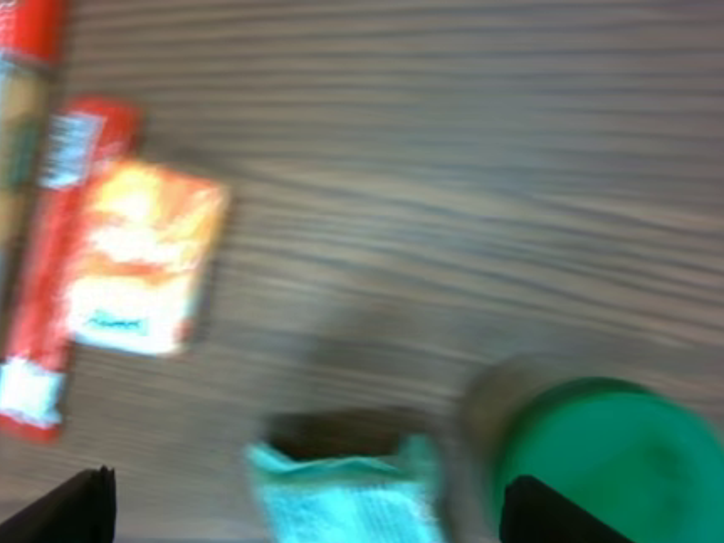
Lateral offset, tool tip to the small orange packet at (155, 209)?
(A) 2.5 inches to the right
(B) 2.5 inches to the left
(B)
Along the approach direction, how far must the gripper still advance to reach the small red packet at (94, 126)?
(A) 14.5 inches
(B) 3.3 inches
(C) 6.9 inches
(C)
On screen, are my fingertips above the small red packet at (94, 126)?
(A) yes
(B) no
(B)
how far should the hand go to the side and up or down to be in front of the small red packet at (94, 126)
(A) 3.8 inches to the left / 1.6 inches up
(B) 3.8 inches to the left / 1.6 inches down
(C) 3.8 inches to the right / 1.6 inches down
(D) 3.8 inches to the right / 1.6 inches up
(A)
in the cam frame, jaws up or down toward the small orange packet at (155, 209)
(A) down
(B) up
(B)
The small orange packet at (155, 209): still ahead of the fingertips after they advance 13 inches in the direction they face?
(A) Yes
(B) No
(B)
